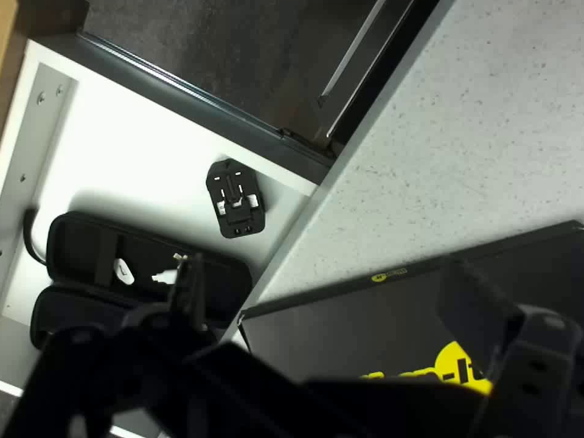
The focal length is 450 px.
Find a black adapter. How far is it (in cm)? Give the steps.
Location: (236, 199)
Edges: (212, 204), (260, 190)
Size in the image = sqrt((260 - 212)**2 + (204 - 190)**2) = 50 px
Actual size ~ 5.3 cm
Depth = focal length * actual size / size in the image = 450 * 5.3 / 50 = 47.7 cm
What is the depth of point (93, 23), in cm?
110.1
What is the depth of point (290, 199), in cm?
48.7
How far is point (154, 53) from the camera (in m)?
1.12
